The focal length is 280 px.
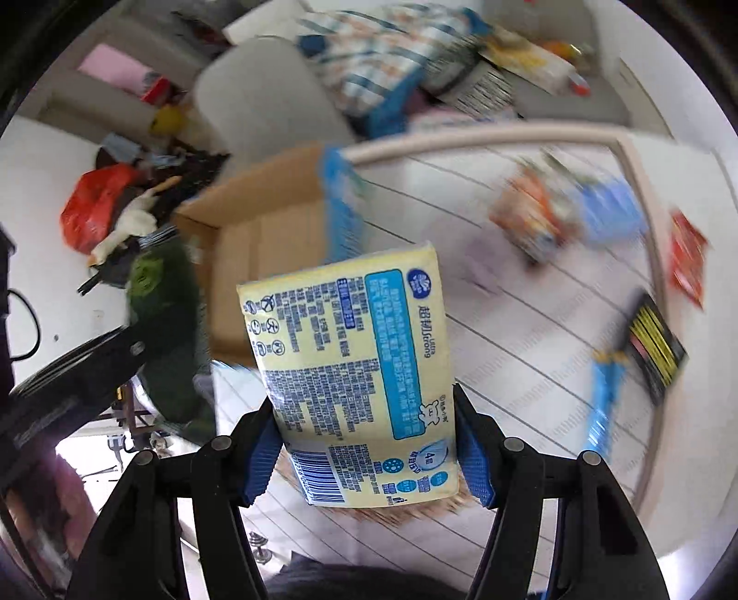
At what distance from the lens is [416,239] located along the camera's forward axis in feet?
0.886

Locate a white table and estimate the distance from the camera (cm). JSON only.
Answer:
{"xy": [531, 332], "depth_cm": 21.8}

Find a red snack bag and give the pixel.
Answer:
(687, 264)

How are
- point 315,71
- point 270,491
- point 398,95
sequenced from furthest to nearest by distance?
point 398,95
point 315,71
point 270,491

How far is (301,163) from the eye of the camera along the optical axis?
27.3 cm

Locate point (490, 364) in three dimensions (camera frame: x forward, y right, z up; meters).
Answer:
(0.230, 0.108, -0.045)

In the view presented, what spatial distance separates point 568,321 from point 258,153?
0.891 m

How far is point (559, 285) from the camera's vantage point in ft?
0.692

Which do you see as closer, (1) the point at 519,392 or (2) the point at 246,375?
(1) the point at 519,392

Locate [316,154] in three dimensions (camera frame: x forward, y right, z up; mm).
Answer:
(257, -52, 163)

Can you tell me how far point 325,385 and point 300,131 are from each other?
802 millimetres

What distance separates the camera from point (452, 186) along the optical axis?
261 millimetres

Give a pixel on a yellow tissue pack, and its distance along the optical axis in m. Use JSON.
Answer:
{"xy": [355, 364], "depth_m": 0.085}

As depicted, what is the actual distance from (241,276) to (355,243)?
0.592ft

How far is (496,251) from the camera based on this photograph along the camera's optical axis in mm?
238

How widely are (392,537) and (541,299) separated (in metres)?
0.286

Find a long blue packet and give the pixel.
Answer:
(604,402)

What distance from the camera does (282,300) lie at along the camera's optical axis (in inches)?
3.25

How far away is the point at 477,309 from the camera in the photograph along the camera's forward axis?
240mm

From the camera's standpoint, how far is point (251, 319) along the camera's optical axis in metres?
0.085

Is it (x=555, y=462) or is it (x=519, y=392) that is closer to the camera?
(x=555, y=462)
